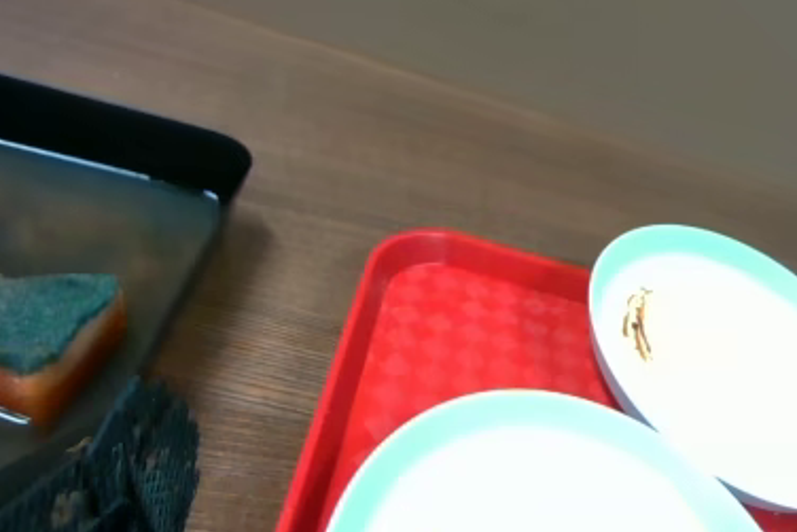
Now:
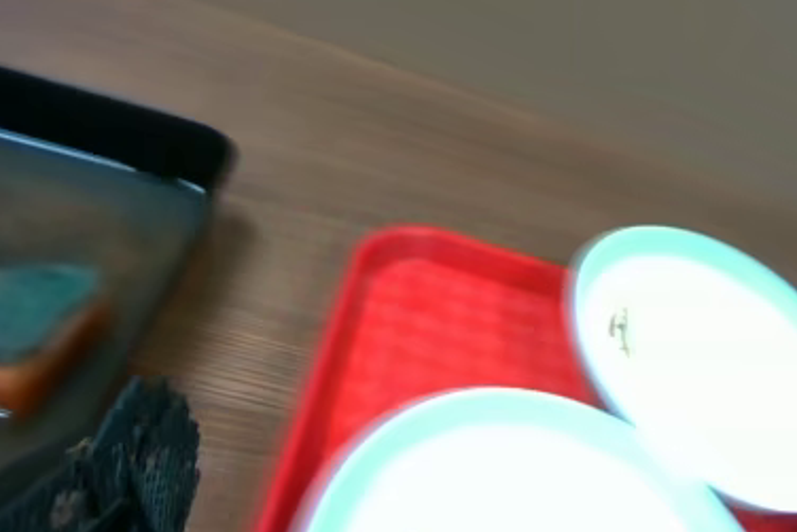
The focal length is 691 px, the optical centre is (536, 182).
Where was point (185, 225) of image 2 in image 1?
[201, 233]
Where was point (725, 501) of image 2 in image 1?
[742, 499]
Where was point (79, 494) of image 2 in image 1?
on the gripper
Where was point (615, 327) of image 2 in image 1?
[629, 326]
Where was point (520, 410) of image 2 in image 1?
[538, 411]
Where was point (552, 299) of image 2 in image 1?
[567, 300]
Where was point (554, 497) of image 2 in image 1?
[574, 498]
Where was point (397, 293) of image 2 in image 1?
[413, 296]
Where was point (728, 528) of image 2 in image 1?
[747, 528]
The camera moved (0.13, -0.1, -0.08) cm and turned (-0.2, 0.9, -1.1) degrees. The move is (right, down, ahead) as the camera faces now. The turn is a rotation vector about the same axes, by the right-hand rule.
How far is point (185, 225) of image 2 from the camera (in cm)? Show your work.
Match in image 1: (201, 233)
Lens distortion: small
Corrected for the turn = (201, 233) rotated by (0.2, -0.9, 1.1) degrees = (187, 224)
Disparity in x = 187 - 185 = 2 px, too small to triangulate
Depth by eye ≈ 34.0 cm
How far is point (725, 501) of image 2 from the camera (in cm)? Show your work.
Match in image 1: (742, 499)
Lens distortion: small
Corrected for the turn = (742, 499) rotated by (0.2, -0.9, 1.1) degrees = (724, 498)
Disparity in y = 498 - 501 = -3 px, too small to triangulate
Depth by eye ≈ 31.7 cm
